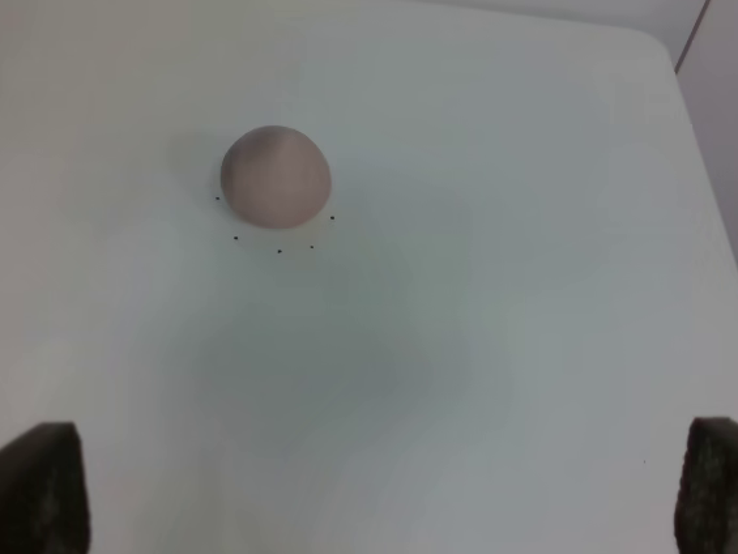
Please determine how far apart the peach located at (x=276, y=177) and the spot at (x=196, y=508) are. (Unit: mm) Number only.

181

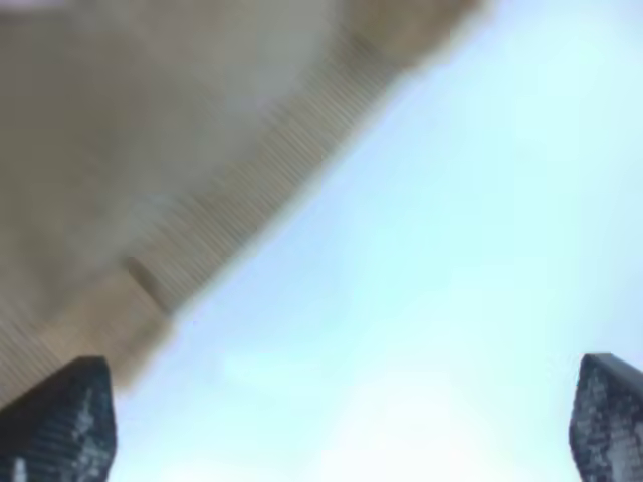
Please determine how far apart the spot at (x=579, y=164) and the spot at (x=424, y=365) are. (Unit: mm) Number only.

85

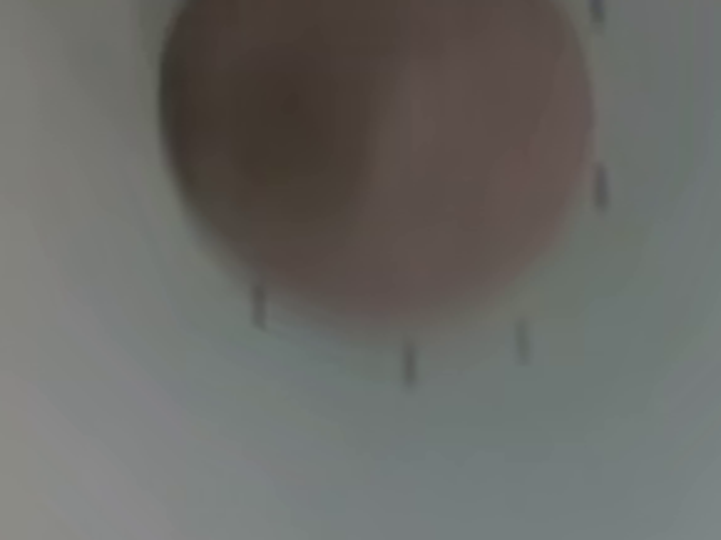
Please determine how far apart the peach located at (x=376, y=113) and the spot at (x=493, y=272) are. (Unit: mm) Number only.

29

